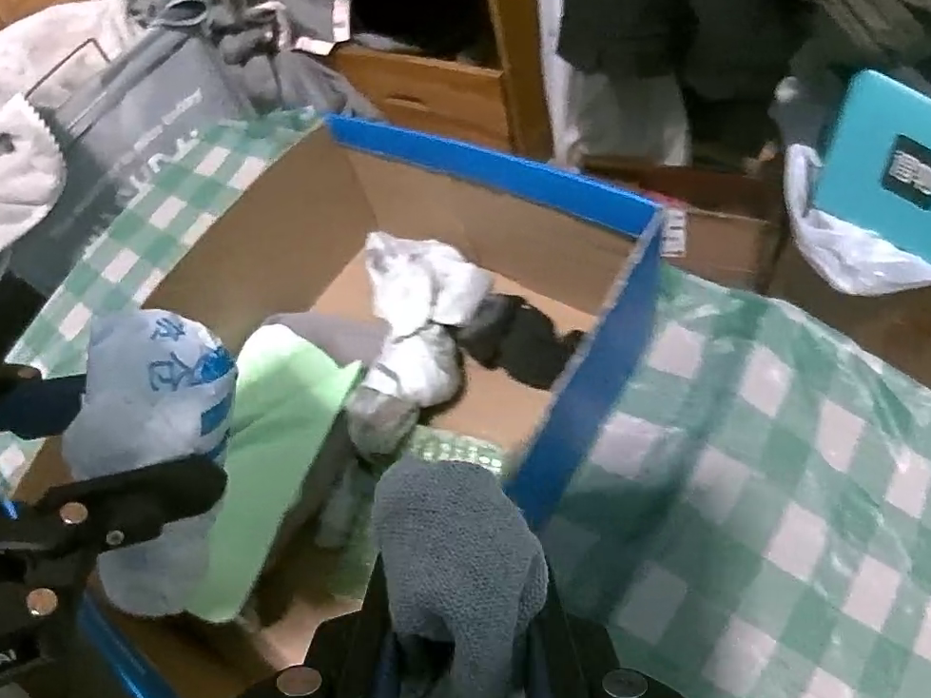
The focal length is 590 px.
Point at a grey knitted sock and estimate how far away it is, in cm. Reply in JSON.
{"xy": [468, 576], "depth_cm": 9.5}
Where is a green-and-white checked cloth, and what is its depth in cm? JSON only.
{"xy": [780, 525], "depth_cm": 27.4}
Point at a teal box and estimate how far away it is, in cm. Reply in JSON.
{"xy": [912, 173], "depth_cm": 33.2}
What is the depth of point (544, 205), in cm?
28.7
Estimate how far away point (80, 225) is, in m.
0.506
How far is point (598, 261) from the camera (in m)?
0.300
